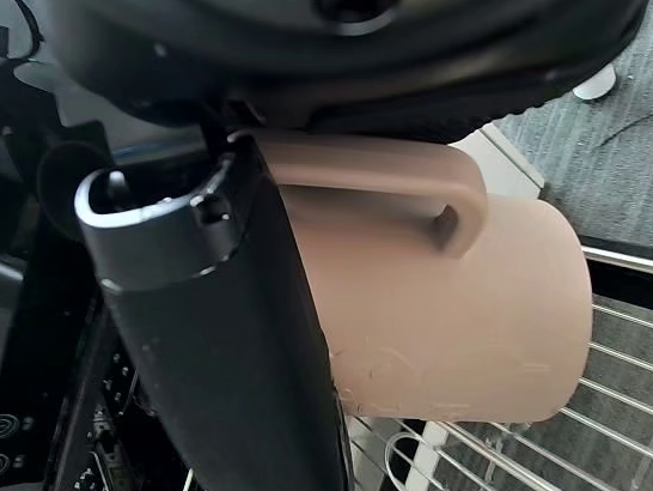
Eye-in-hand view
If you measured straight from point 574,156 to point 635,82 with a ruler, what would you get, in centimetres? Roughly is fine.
Straight line: 13 centimetres.
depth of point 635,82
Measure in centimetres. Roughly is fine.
Around 57 centimetres.
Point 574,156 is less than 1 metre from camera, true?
Yes
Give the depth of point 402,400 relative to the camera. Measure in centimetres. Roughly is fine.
I'd estimate 11 centimetres.
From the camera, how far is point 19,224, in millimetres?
164 millimetres from the camera.
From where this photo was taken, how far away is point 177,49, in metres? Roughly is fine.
Estimated at 0.05 metres.
